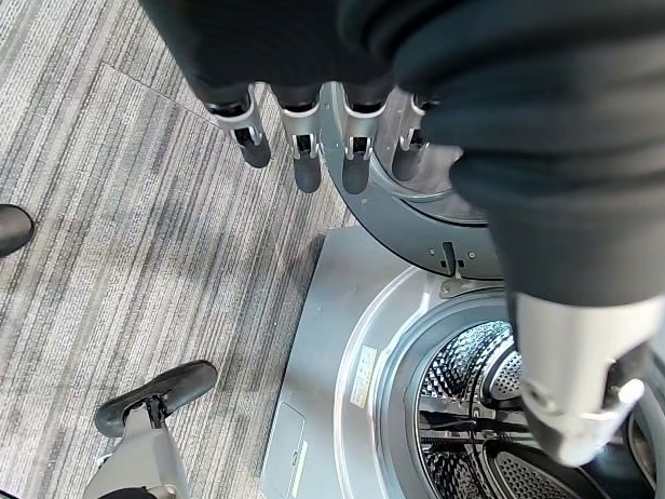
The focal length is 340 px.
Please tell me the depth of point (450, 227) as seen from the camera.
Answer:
40.0 cm
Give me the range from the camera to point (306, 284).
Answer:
69.0 cm
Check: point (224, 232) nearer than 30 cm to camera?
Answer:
no
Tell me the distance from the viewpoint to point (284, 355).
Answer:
65.5 cm
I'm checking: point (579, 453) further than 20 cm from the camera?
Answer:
no
